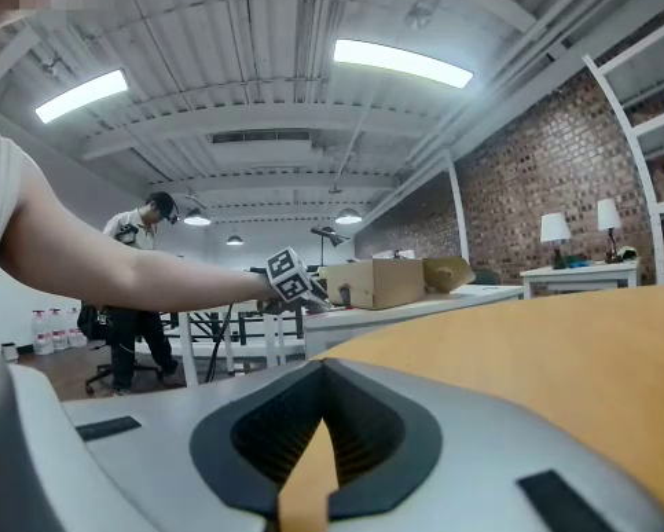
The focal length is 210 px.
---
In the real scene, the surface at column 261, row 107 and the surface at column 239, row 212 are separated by two hundred eighty-three centimetres, point to point.
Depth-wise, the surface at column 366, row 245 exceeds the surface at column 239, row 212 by eighty-five centimetres.
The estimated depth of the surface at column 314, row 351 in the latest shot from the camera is fifty-two centimetres.
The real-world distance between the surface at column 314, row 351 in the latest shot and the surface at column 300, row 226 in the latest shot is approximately four hundred forty-four centimetres.
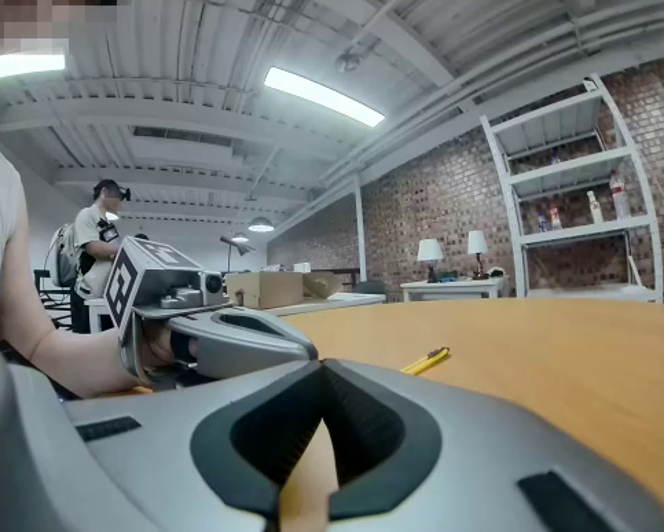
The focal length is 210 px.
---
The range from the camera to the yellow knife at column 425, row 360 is twenty-four centimetres.
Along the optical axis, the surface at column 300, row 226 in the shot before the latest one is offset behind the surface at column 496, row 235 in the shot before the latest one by two hundred sixty-nine centimetres.
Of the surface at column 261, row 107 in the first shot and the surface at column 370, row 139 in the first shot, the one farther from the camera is the surface at column 370, row 139 in the first shot.
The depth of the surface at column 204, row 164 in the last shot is two hundred fifty-seven centimetres.
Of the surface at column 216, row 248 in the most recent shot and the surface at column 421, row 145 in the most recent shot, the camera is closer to the surface at column 421, row 145 in the most recent shot.
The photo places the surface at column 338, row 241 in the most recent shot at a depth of three hundred eighty-two centimetres.
